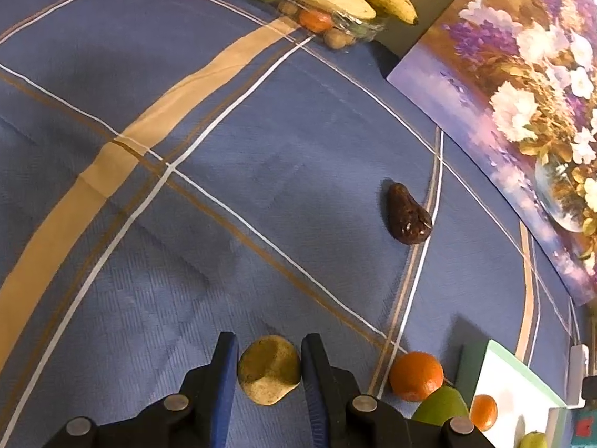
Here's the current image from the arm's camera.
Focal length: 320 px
Input: If pixels are streamed from the bottom row upward, does the small yellowish fruit at x=269, y=369 arrive before the dark fruit at x=406, y=214?
Output: yes
Input: In a camera frame with z pointing forward, is the z-offset from the small yellowish fruit at x=269, y=369 to the dark fruit at x=406, y=214 negative or positive?
Output: positive
Input: In a per-half count of items, which half's total, left or right, does the dark fruit at x=406, y=214 not add to?
Output: left
Input: Would swinging the camera left bring the dark fruit at x=406, y=214 closer to the middle of the image?
Output: no
Input: Under the convention that brightness falls off with distance from the lens in a depth image, which object shows up more brightly, the small yellowish fruit at x=269, y=369 or the dark fruit at x=406, y=214?
Output: the small yellowish fruit
